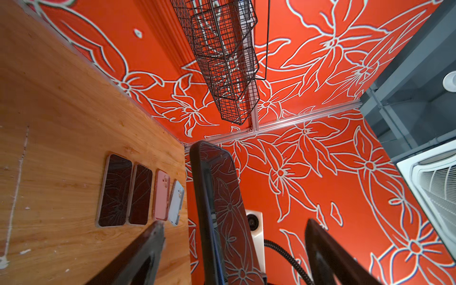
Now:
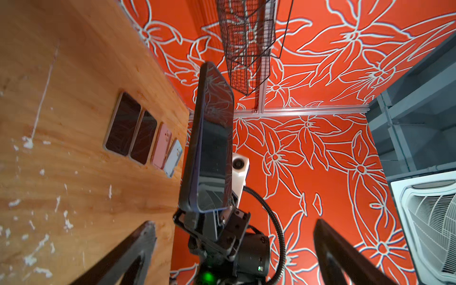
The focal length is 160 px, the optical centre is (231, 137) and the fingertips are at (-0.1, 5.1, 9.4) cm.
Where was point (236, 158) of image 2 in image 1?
[248, 214]
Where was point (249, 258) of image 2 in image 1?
out of view
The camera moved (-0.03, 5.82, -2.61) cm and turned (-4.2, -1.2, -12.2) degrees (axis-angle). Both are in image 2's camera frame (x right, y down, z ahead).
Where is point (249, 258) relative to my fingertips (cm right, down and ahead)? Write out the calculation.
Match in image 1: out of view, so can't triangulate
Depth by eye ≈ 25.0 cm
Right of the camera ≈ 2.7 cm
Down from the camera ≈ 17.8 cm
Offset = (right, down, depth) − fingertips = (2.7, 17.8, 25.0) − (-0.1, 5.1, 9.4) = (2.8, 12.7, 15.6) cm
Between the fingers? no
